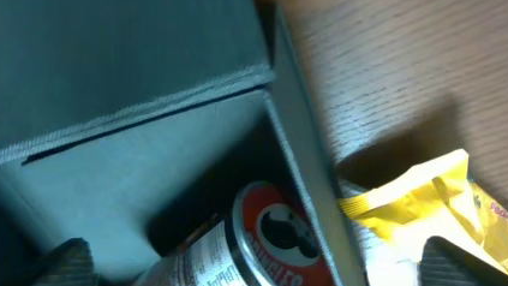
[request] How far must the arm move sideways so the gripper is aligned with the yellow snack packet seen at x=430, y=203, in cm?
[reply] Right by 8.5 cm.
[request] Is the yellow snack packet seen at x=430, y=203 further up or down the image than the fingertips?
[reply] Up.
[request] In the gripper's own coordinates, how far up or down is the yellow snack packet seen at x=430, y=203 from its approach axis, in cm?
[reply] Down by 3.9 cm.
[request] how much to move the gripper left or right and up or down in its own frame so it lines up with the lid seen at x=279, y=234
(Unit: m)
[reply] Right by 0.013 m and down by 0.048 m.
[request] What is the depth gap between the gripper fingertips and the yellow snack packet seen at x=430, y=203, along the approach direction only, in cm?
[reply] 8.0 cm.
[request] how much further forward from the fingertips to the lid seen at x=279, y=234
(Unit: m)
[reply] 0.069 m.
